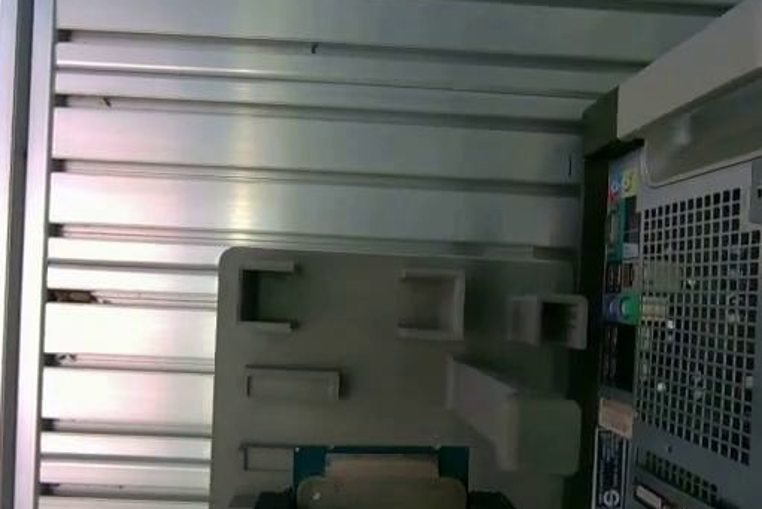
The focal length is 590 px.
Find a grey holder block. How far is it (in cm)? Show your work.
Location: (540, 318)
Opposite edges: (507, 321), (586, 321)
Size in pixels = 586 - 507 = 79 px
Actual size ≈ 4.5 cm
Depth = focal length × actual size / size in pixels = 590 × 4.5 / 79 = 33.6 cm
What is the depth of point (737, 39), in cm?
22.0
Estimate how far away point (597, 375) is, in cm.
35.1
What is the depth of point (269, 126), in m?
0.360
